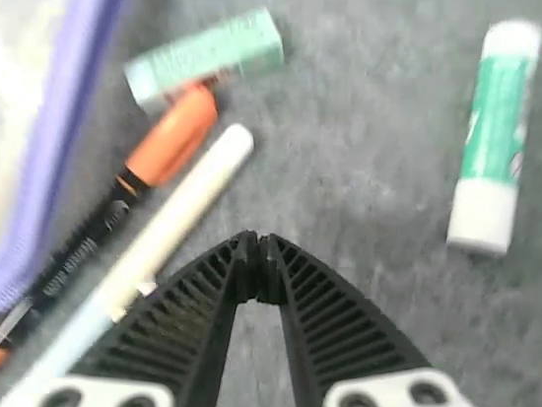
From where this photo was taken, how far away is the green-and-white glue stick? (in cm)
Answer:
approximately 15.4cm
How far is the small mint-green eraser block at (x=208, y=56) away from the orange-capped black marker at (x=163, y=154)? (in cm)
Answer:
approximately 4.1cm
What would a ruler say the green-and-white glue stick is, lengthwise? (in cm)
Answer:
approximately 8.5cm
